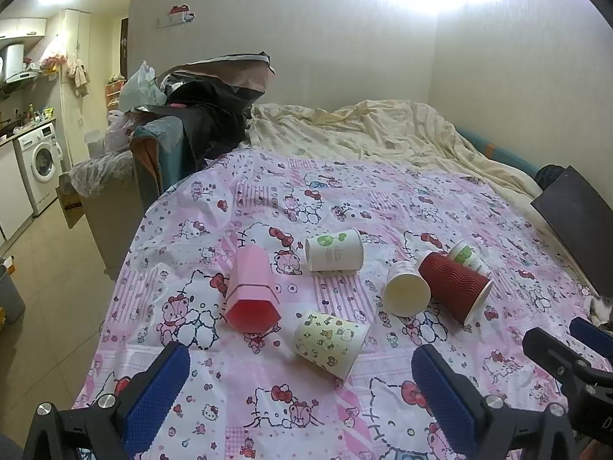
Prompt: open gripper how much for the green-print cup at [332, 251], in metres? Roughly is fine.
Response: Roughly 0.06 metres.

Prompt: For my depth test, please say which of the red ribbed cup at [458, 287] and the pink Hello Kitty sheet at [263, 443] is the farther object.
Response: The red ribbed cup.

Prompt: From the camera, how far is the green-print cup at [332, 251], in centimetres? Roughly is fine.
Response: Roughly 39 centimetres.

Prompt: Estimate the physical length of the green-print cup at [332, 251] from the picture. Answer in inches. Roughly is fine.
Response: Roughly 3 inches.

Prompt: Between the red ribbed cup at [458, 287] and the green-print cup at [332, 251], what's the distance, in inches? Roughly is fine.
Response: Roughly 8 inches.

